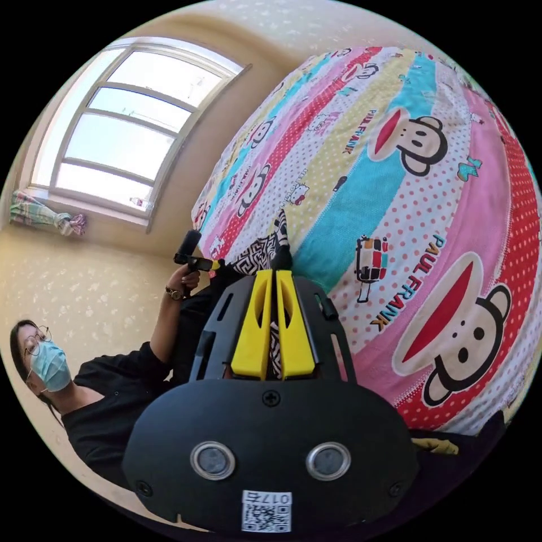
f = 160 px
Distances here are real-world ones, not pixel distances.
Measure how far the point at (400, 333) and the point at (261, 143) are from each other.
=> around 76.6 centimetres
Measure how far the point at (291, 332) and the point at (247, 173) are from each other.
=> around 65.9 centimetres
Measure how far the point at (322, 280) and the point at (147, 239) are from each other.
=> around 165.3 centimetres
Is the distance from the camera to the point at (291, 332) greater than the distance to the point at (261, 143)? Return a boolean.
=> false
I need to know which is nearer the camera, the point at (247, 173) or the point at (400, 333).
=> the point at (400, 333)
